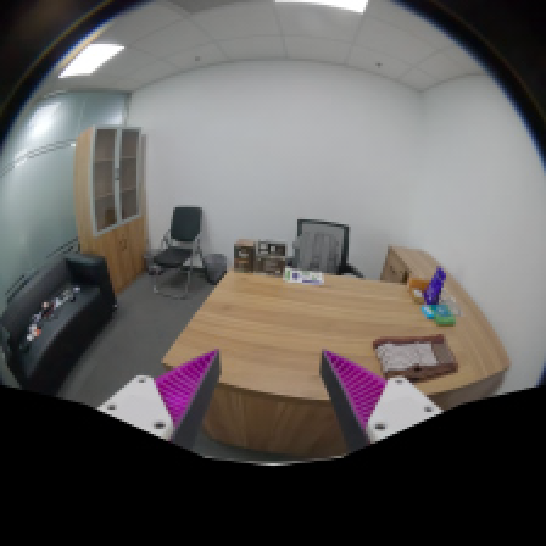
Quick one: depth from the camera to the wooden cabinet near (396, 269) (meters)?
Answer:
1.522 m.
